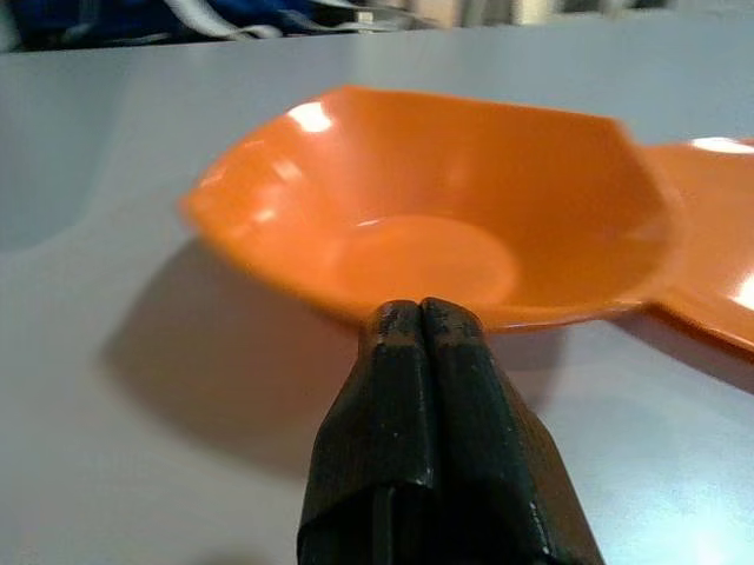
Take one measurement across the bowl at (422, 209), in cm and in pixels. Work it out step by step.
Physical size ≈ 18.1 cm
Opposite edges: (195, 188), (679, 234)
Size in the image = √((679 - 195)² + (234 - 188)²) = 486 px
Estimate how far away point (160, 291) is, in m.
0.211
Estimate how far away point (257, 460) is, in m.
0.151
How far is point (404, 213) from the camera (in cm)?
25.6
